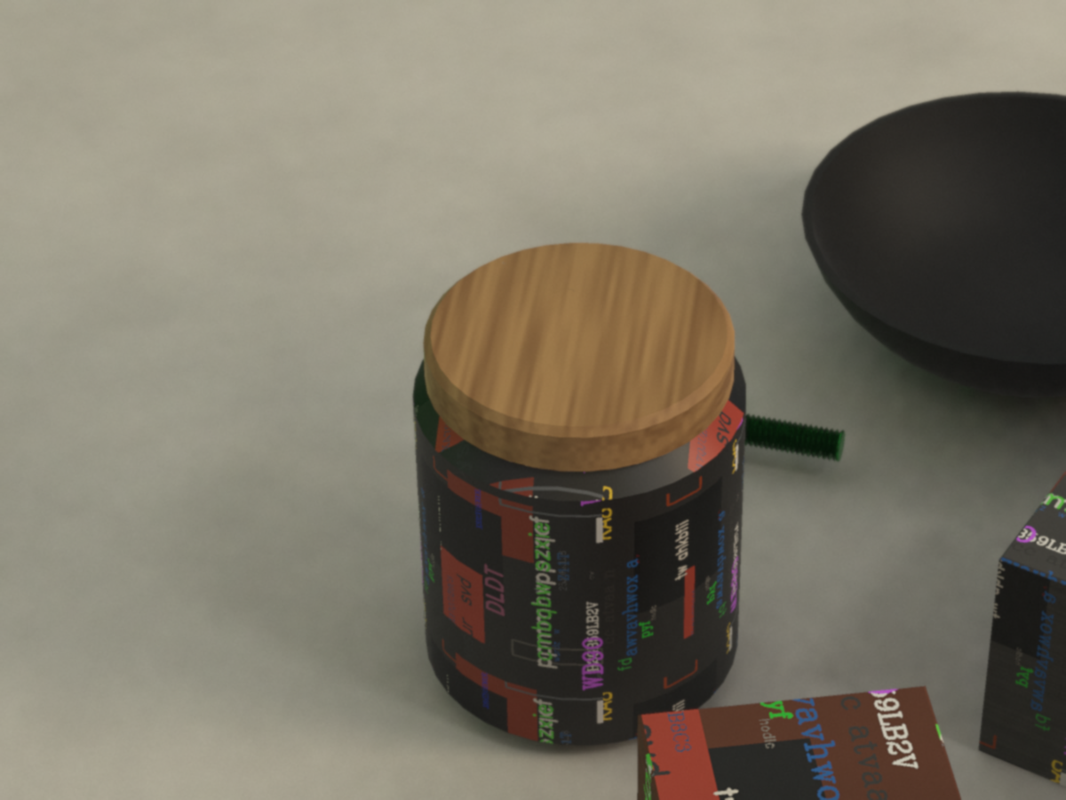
Prompt: real length of the jar in centimeters? Tell me briefly.
Response: Best guess, 13.5 cm.

Prompt: To pick up the jar, how wide is it across in centimeters? Tell me briefly.
Response: 8.6 cm or so.

